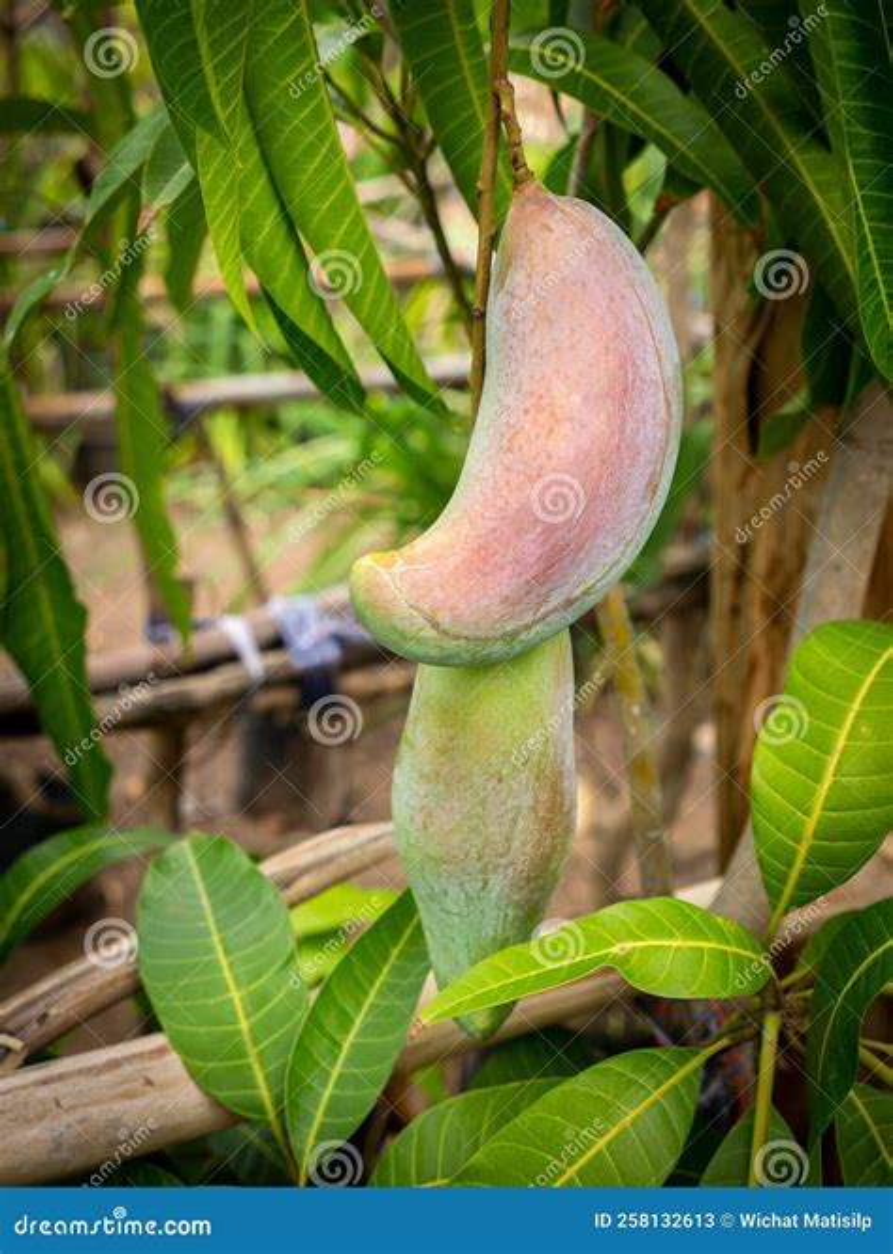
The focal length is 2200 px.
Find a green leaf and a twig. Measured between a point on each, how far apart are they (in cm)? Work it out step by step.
Green leaf: at (146, 452), depth ≈ 108.0 cm
Twig: at (637, 746), depth ≈ 93.8 cm
Gap across the image ≈ 26.6 cm
Depth gap = 108.0 - 93.8 = 14.2 cm
Distance = √(gap across the image² + depth gap²) = √(26.6² + 14.2²) = 30.2 cm
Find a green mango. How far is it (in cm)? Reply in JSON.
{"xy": [487, 804], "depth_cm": 67.9}
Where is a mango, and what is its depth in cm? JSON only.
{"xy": [543, 449], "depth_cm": 61.2}
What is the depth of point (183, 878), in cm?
90.9
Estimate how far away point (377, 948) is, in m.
0.853
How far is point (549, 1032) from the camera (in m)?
0.940
